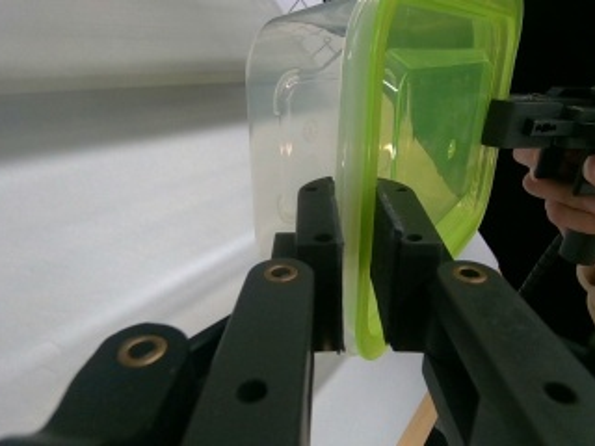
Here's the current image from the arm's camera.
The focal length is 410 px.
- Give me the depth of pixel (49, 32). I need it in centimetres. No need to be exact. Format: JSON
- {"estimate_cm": 25}
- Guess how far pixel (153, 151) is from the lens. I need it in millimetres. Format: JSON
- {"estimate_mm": 266}
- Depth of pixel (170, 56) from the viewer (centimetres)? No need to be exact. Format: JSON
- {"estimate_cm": 31}
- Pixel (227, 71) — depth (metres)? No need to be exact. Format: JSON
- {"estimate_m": 0.34}
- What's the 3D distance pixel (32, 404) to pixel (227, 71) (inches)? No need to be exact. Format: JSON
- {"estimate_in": 11}
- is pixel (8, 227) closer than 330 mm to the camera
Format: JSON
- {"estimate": true}
